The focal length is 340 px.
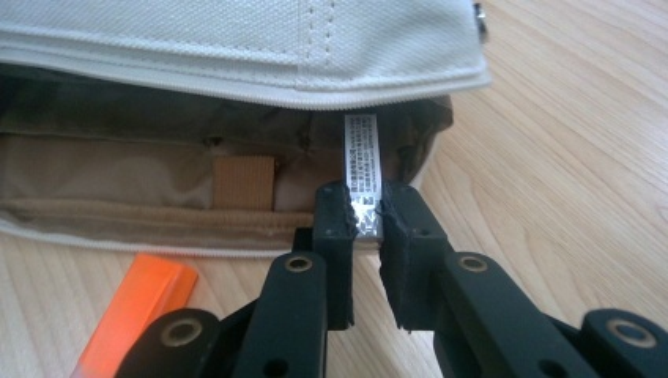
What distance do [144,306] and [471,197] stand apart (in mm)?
131

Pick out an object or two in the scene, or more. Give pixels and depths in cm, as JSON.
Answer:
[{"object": "care label", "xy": [361, 169], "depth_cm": 9.7}]

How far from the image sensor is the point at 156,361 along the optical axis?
49 millimetres

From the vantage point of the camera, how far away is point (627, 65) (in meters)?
0.175

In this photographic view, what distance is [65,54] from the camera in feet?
0.308

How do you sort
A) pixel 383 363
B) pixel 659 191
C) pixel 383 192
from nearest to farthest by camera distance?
pixel 383 192, pixel 383 363, pixel 659 191

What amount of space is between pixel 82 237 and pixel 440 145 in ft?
0.509

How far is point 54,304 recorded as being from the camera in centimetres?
13.2

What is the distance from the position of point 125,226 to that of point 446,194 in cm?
13.3

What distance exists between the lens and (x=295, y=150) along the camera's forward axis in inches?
5.49

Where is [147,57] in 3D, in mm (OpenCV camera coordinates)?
(-50, -35, 91)

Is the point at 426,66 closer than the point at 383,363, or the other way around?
the point at 426,66

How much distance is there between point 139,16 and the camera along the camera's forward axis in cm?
9.0

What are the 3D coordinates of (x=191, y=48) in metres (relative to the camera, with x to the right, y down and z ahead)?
(-0.037, -0.036, 0.088)

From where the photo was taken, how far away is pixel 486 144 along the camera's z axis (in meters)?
0.157

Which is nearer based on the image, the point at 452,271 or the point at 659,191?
the point at 452,271

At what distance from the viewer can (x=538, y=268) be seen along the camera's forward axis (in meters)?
0.130

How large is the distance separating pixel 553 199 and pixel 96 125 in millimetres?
204
